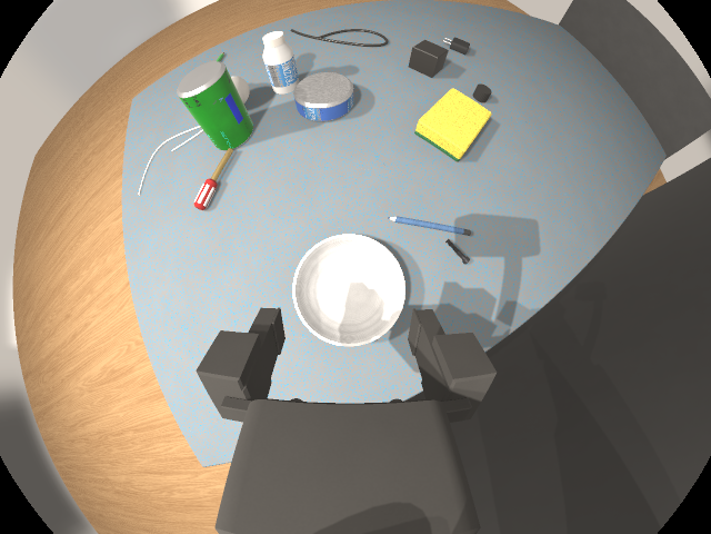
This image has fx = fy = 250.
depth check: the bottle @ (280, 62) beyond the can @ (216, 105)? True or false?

True

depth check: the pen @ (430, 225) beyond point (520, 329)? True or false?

False

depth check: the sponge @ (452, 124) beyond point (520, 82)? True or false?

False

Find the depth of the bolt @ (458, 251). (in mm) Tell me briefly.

The depth of the bolt @ (458, 251) is 271 millimetres.

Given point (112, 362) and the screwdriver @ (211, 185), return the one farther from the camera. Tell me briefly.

Of point (112, 362) and the screwdriver @ (211, 185), the more remote from the camera is point (112, 362).

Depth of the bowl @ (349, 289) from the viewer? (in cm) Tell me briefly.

The bowl @ (349, 289) lies at roughly 26.6 centimetres from the camera.

